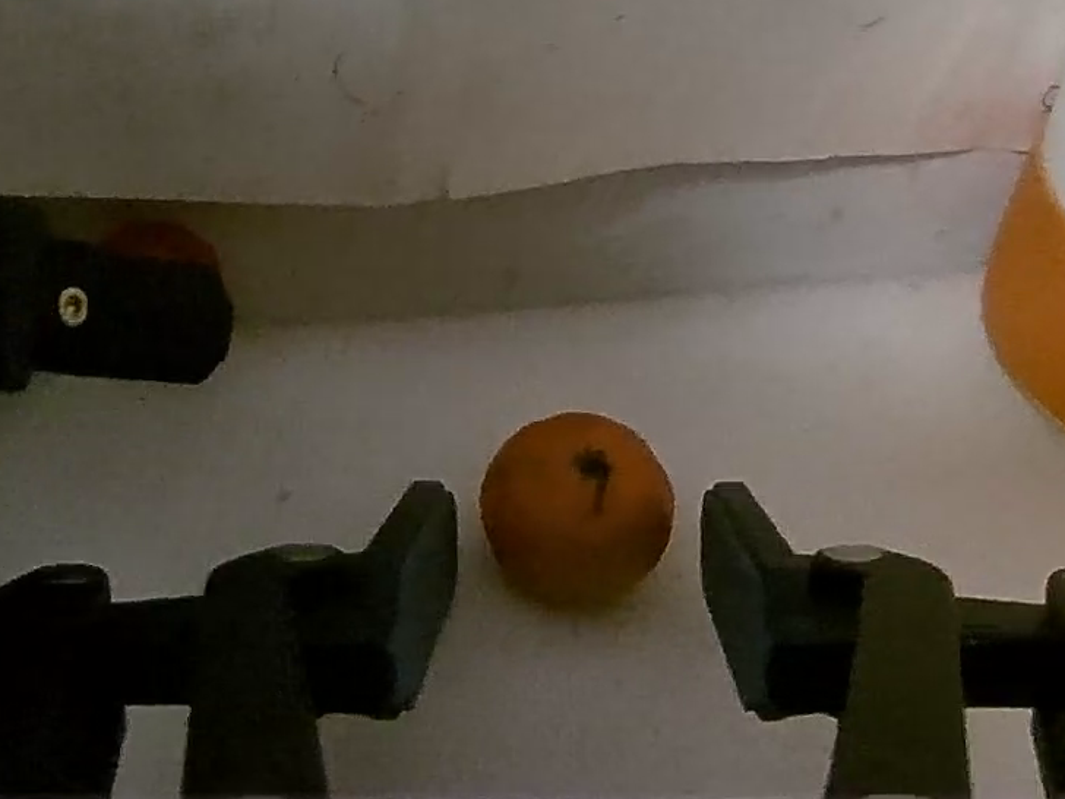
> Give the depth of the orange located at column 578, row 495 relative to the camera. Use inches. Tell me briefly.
Along the camera's viewing axis, the orange located at column 578, row 495 is 6.2 inches out.
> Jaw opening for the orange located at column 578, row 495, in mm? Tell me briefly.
The width across the orange located at column 578, row 495 works out to 29 millimeters.
